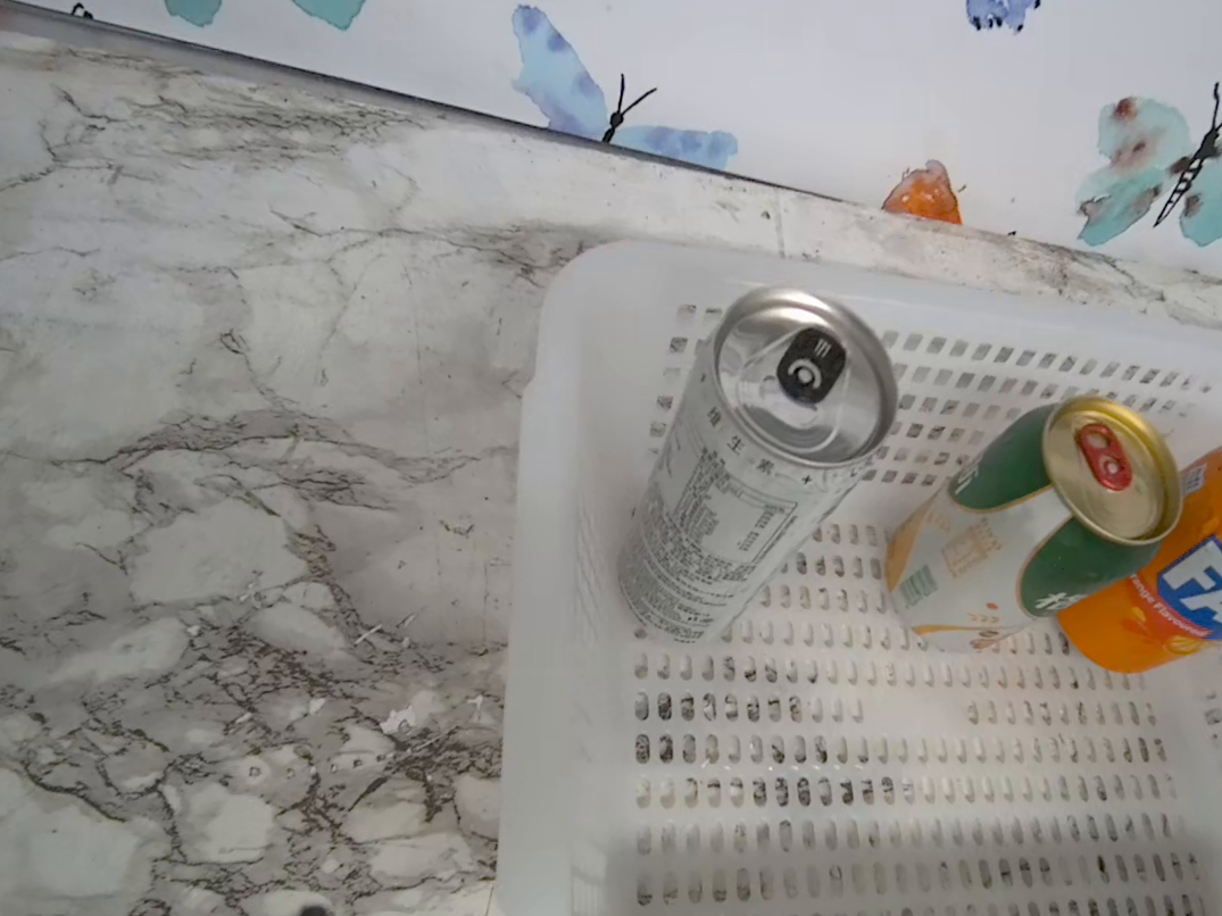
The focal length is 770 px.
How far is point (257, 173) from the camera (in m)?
0.369
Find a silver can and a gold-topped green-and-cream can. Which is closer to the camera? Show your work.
Silver can: pixel (784, 408), depth ≈ 19.8 cm
Gold-topped green-and-cream can: pixel (1057, 511), depth ≈ 25.3 cm
Depths: 19.8 < 25.3
Answer: silver can
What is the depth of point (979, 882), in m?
0.307
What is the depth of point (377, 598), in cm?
30.1
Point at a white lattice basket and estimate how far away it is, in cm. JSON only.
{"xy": [815, 815], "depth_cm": 30.2}
